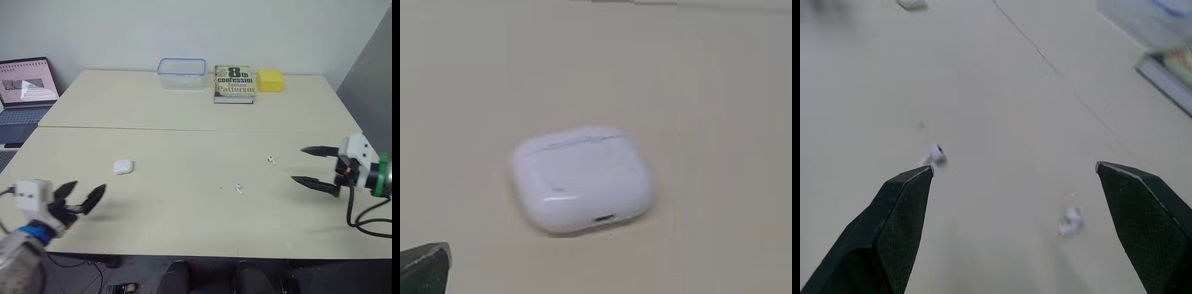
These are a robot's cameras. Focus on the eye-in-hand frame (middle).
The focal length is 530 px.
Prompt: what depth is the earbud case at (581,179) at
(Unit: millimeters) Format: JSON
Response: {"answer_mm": 208}

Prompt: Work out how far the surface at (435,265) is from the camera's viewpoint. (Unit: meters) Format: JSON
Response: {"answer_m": 0.093}

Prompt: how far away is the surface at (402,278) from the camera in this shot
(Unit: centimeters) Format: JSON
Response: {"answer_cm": 7.6}

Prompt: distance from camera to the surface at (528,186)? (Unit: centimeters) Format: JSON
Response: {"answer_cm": 20.3}

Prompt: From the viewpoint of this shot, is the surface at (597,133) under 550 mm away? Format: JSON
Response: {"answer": true}

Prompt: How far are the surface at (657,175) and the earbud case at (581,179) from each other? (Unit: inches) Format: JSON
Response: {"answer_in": 1.5}

